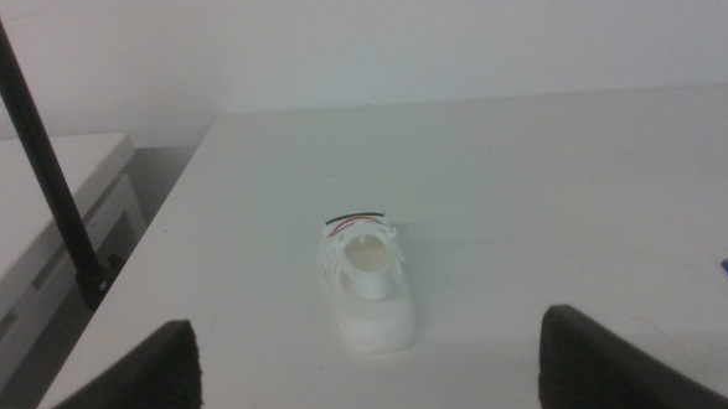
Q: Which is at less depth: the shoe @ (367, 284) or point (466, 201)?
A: the shoe @ (367, 284)
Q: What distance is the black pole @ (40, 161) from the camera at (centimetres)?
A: about 42.9 cm
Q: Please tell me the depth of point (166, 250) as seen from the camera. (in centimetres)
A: about 43.3 cm
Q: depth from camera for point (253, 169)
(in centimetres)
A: about 54.5 cm
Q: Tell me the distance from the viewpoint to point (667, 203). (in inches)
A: about 17.1 in
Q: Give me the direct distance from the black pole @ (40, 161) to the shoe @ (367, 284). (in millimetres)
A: about 283 mm
